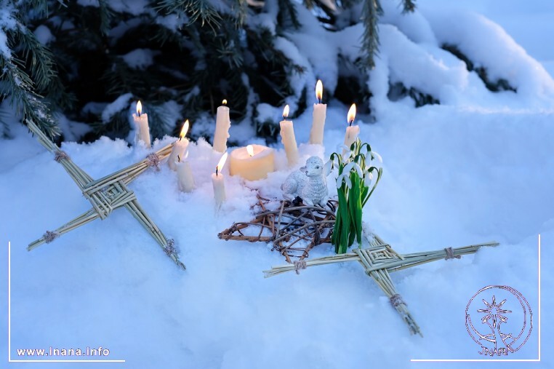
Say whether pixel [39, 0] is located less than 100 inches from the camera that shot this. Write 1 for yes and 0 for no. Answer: 1
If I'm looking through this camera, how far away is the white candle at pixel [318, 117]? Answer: 124.5 centimetres
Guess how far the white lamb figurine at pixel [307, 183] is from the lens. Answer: 114.3 centimetres
